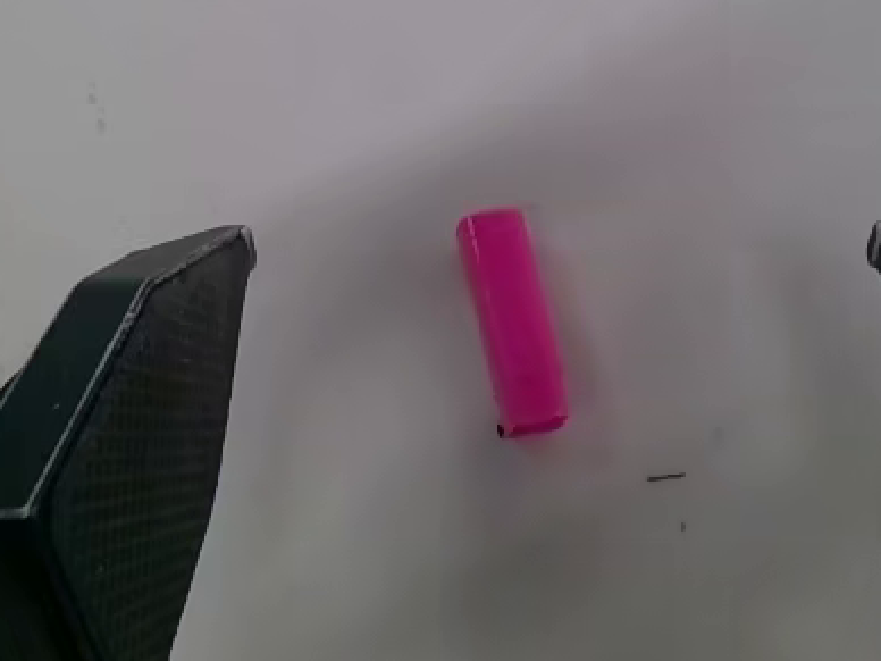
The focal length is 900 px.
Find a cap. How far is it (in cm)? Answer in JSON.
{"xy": [509, 323], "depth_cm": 12.2}
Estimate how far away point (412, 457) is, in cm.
12.0
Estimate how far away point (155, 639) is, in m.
0.07
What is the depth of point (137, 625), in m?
0.07
